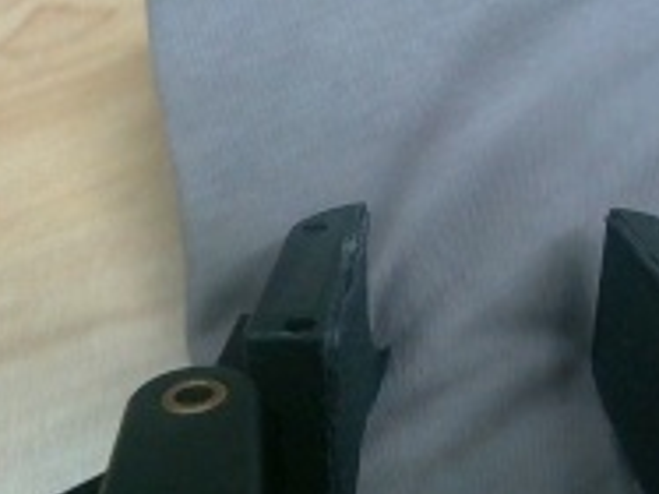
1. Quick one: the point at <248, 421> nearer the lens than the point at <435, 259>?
yes
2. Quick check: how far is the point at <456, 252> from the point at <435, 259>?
0.003 m
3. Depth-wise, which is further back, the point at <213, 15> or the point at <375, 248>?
the point at <213, 15>
